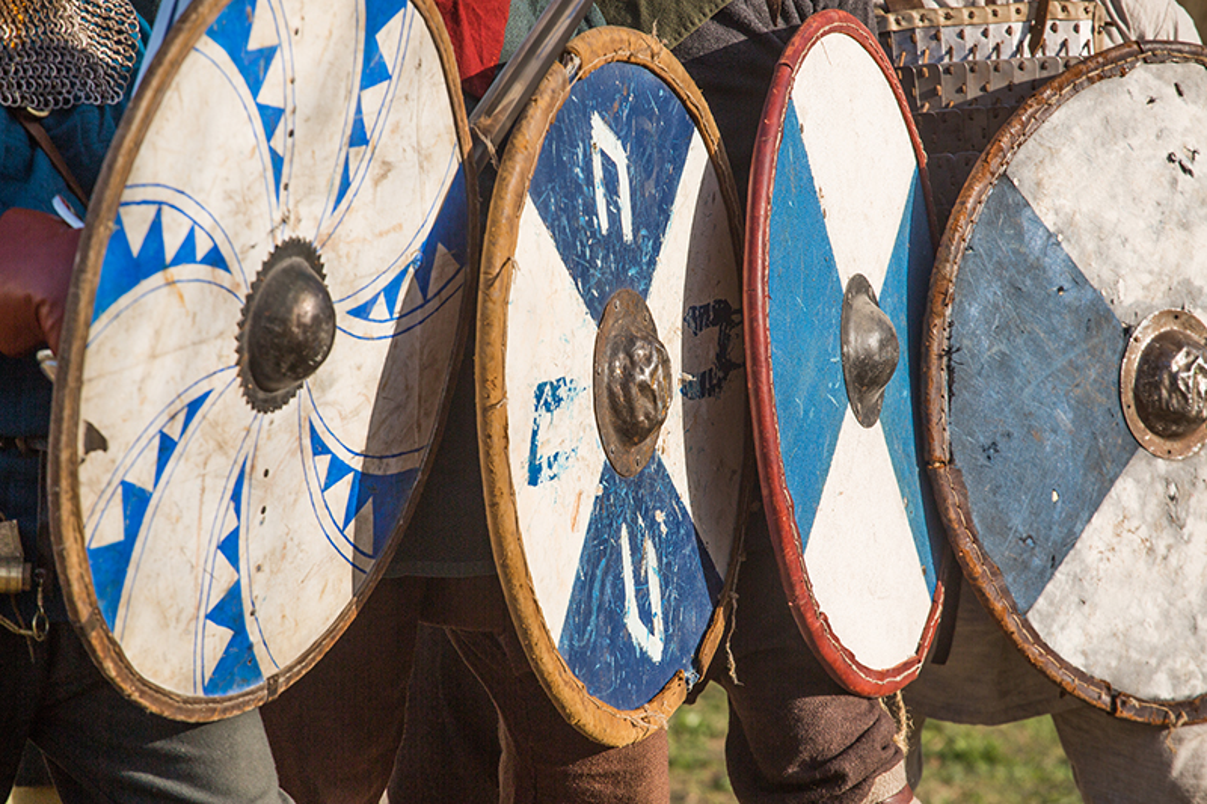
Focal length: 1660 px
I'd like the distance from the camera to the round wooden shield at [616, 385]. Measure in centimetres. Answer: That's 192.8 cm.
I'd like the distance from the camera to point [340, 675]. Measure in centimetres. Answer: That's 216.7 cm.
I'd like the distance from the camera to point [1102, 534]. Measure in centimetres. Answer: That's 227.3 cm.
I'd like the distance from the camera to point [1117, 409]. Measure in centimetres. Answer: That's 231.1 cm.
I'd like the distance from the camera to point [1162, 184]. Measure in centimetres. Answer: That's 232.6 cm.
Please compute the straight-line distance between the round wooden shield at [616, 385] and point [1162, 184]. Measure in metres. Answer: Looks like 0.912 m.
